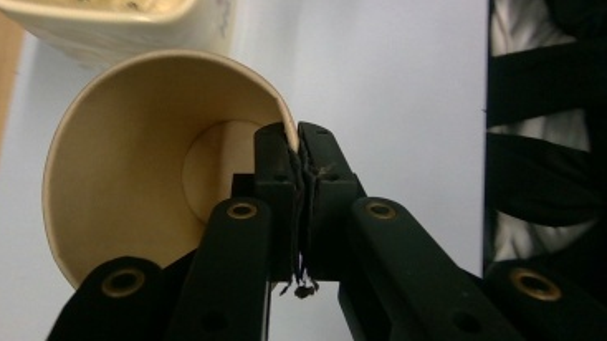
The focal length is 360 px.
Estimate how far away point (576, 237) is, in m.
0.336
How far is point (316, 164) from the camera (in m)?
0.086
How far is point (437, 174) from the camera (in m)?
0.345
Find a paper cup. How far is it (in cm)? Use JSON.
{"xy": [154, 168], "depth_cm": 16.6}
